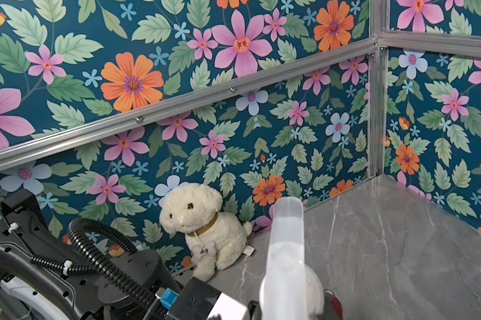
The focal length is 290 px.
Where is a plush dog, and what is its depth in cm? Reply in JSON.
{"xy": [192, 213], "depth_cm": 67.7}
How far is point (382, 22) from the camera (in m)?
0.757
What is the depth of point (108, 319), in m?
0.268
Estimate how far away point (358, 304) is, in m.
0.597
